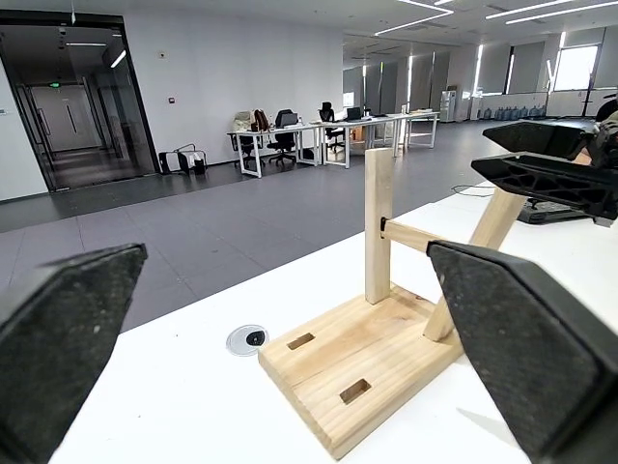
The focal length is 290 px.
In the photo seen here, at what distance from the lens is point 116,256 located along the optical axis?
0.08m

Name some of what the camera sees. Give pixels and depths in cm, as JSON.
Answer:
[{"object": "short crossbar", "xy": [410, 235], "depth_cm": 32.6}]

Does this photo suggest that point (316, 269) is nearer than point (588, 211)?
No

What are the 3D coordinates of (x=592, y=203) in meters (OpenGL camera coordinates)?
(0.195, 0.028, -0.199)

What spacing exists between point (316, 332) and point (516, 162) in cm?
27.8

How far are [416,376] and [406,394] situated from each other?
0.072ft

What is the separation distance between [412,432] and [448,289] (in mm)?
260

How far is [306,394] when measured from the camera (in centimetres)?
30.0

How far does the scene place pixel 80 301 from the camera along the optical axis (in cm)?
6.7

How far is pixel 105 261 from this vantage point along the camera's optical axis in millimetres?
76

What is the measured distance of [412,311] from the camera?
0.40 metres

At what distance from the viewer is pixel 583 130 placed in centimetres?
20.0

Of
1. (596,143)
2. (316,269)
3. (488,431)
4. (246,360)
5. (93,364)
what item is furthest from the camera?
(316,269)

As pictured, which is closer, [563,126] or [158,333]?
[563,126]

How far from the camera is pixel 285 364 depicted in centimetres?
33.6

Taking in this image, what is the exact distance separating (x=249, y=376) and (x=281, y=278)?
8.90 inches

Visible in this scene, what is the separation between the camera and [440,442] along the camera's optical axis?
0.27 meters

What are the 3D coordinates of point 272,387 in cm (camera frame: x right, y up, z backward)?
(-4.1, -16.5, -34.1)
